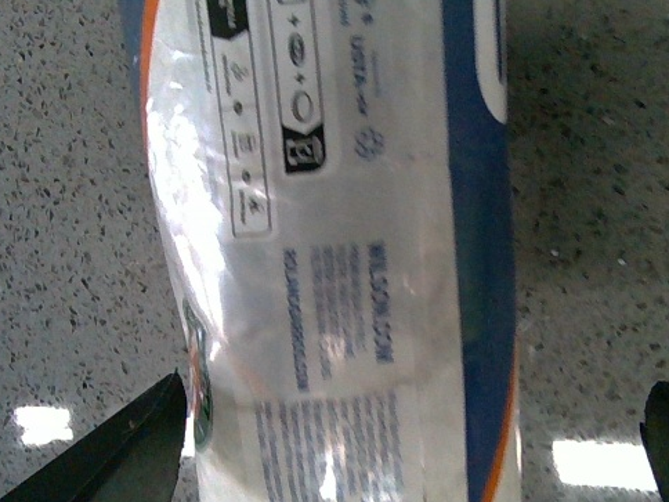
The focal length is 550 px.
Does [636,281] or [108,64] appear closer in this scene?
[636,281]

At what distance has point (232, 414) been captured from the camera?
3.66 inches

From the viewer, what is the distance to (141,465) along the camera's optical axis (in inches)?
3.26

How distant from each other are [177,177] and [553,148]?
0.094 metres

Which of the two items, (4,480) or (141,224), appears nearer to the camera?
(141,224)

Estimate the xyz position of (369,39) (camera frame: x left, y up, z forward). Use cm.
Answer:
(-0.5, 3.0, 7.9)

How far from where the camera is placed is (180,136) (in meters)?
0.089

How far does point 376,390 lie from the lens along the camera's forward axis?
0.088 m

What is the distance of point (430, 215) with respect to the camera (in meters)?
0.085

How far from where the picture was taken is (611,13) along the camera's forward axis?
129 mm

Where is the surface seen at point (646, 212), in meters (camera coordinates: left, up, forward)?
(-0.077, 0.010, 0.133)

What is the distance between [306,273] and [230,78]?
3.1 centimetres

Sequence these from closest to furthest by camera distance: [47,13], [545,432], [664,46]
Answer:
[664,46], [545,432], [47,13]

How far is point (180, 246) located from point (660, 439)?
8.8cm

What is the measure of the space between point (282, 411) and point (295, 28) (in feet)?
0.193

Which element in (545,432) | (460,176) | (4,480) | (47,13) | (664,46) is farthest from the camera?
(4,480)

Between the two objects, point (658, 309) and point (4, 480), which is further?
point (4, 480)

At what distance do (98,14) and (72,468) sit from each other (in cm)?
13.7

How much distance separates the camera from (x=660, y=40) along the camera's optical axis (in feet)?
0.418

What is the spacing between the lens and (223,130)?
0.085m

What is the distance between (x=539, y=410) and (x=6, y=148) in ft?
0.596

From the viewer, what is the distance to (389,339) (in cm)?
8.6

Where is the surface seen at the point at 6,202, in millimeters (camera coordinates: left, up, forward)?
(107, 16, 184)
